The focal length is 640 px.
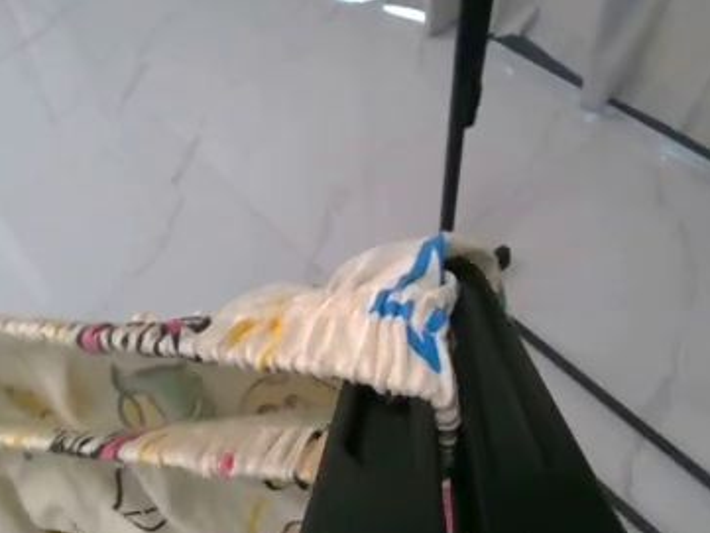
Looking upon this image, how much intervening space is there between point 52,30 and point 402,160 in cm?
118.1

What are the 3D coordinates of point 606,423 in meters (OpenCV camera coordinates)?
(0.444, 0.278, 1.099)

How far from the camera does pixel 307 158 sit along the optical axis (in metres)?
1.567

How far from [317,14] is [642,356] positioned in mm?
1384

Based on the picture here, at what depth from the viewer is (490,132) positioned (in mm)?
1608

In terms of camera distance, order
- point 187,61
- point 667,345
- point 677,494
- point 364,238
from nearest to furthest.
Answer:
point 677,494 < point 667,345 < point 364,238 < point 187,61

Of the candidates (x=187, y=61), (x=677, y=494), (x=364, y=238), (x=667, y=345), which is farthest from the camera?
(x=187, y=61)

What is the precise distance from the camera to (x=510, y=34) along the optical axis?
1812mm

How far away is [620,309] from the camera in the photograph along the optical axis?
1256mm

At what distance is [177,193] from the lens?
1.500 m

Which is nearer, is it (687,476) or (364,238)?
(687,476)

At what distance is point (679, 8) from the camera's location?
1387mm

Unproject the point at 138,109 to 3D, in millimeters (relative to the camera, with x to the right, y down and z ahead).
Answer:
(-570, -413, 1702)

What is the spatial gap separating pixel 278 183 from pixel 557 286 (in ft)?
2.220

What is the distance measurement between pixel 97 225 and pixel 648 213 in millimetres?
1235

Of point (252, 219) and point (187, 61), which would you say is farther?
point (187, 61)

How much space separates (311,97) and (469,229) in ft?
1.997

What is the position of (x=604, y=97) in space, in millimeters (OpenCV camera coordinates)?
(633, -428, 1606)

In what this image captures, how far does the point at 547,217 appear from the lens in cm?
142.1

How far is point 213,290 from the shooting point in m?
1.314

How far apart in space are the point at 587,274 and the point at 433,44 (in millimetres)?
888

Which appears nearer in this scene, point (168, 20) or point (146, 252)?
point (146, 252)

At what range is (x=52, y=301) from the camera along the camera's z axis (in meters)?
1.295
